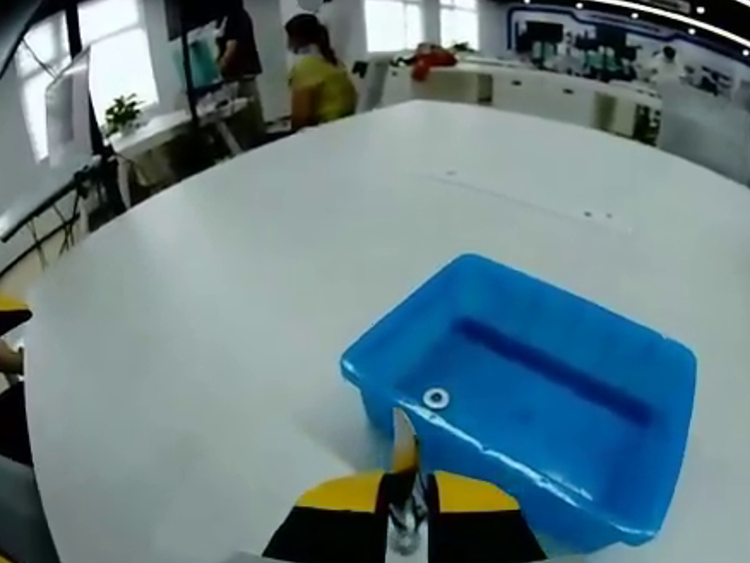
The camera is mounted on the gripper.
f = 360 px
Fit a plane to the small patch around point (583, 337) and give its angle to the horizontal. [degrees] 82
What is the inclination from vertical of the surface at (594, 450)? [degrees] 89
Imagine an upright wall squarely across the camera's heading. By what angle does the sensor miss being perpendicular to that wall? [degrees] 53
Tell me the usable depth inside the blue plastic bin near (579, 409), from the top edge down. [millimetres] 51
